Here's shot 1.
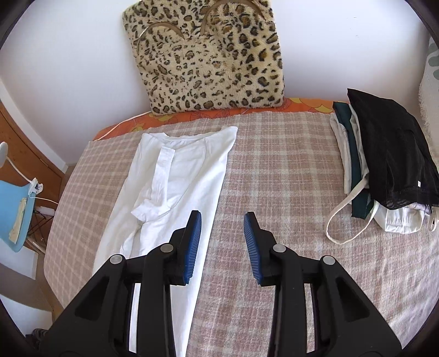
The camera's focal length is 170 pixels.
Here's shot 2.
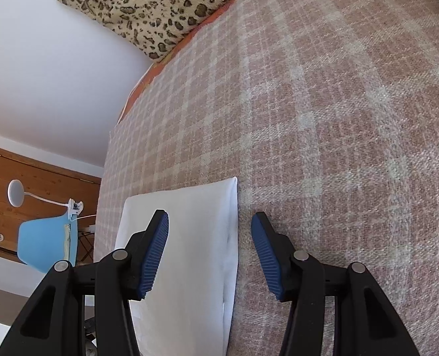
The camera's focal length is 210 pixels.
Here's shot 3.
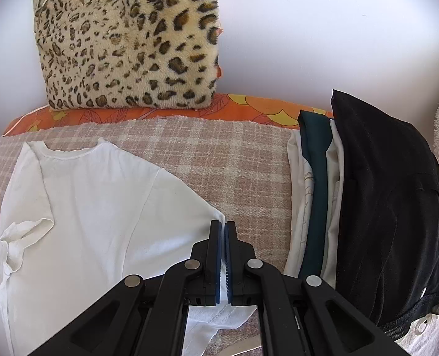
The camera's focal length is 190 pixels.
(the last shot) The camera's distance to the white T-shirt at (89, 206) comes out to 16.7 centimeters.
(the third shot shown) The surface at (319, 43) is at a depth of 21.6 centimeters.
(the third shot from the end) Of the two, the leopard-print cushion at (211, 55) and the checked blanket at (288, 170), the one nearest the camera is the checked blanket.
